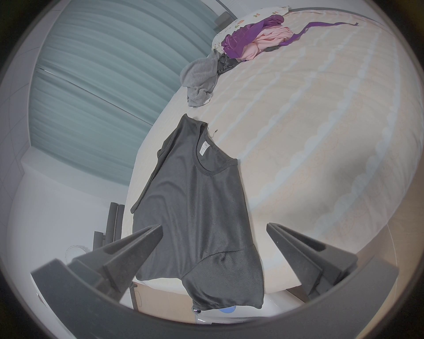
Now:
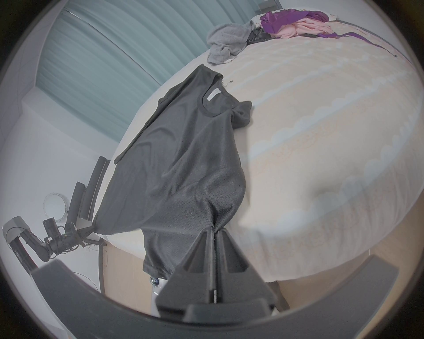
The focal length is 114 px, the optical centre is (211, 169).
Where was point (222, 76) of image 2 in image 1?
[206, 124]
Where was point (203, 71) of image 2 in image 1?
[188, 122]
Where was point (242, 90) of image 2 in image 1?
[228, 141]
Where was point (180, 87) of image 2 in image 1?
[173, 139]
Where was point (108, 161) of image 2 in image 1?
[120, 206]
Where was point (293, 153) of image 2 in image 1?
[276, 205]
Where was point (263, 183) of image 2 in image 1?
[259, 230]
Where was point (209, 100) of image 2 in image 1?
[202, 154]
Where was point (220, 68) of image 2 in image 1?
[202, 111]
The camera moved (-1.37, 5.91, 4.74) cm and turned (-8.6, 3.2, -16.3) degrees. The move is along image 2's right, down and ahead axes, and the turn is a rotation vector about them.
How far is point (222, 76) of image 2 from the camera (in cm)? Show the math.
Match in image 1: (206, 124)
Lens distortion: too large to triangulate
Estimated depth ≈ 23.4 cm
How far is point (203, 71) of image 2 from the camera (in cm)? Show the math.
Match in image 1: (188, 122)
Lens distortion: too large to triangulate
Estimated depth ≈ 24.9 cm
